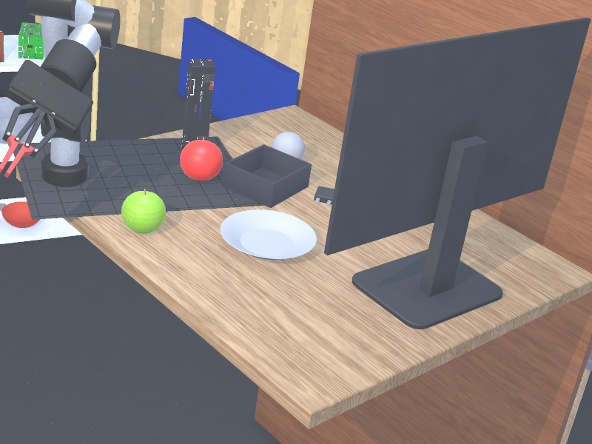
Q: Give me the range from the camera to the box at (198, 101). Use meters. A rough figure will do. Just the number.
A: 2.0
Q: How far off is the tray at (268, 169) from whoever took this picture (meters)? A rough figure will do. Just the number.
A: 2.0
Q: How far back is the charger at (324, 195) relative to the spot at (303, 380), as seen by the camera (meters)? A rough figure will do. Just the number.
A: 0.5
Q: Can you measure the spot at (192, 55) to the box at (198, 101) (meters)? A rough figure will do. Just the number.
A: 2.7
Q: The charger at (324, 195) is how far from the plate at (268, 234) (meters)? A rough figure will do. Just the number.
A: 0.2
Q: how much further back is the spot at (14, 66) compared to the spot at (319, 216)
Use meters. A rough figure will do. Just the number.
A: 1.3
